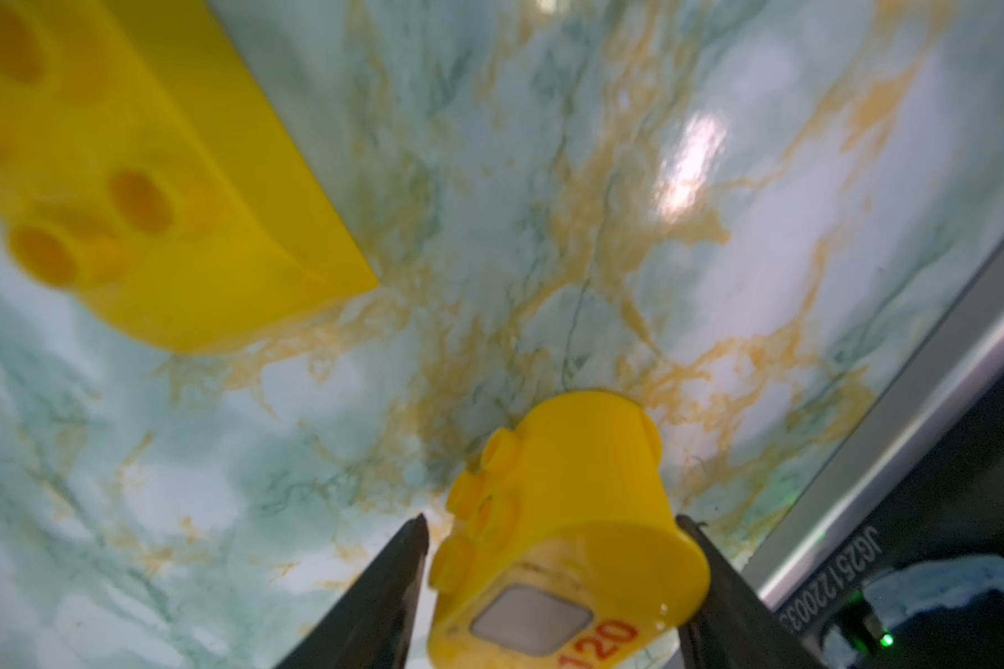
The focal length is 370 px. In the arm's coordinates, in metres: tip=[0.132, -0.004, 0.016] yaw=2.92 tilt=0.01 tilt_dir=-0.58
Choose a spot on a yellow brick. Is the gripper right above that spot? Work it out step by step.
Yellow brick: pixel (153, 192)
Where the gripper would land: (538, 540)
Error right in the picture ≈ -0.049 m
Error up in the picture ≈ 0.080 m
Picture right, in the arm's axes = (cos(yaw), sin(yaw)) = (cos(2.92), sin(2.92)) = (-0.976, 0.220)
Picture up, in the arm's axes = (-sin(yaw), cos(yaw)) = (-0.220, -0.976)
Move = error right × picture right + error up × picture up = -0.049 × (-0.976, 0.220) + 0.080 × (-0.220, -0.976) = (0.030, -0.089) m
Goal = tip + move = (0.132, -0.004) + (0.030, -0.089) = (0.162, -0.093) m
Distance to move = √(0.030² + (-0.089)²) = 0.094 m
Lined up (within 0.02 m)? 0.094 ≥ 0.02, so no
